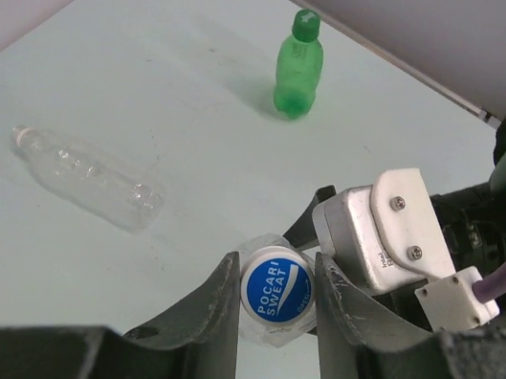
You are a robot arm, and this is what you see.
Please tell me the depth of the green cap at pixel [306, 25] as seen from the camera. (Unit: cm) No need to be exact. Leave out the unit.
42
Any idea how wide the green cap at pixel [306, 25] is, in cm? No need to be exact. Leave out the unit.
3
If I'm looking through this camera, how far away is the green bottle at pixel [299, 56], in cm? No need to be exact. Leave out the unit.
46
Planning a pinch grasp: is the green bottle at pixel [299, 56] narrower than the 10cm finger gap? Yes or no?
Yes
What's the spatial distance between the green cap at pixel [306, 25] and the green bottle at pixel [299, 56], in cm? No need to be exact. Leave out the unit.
5
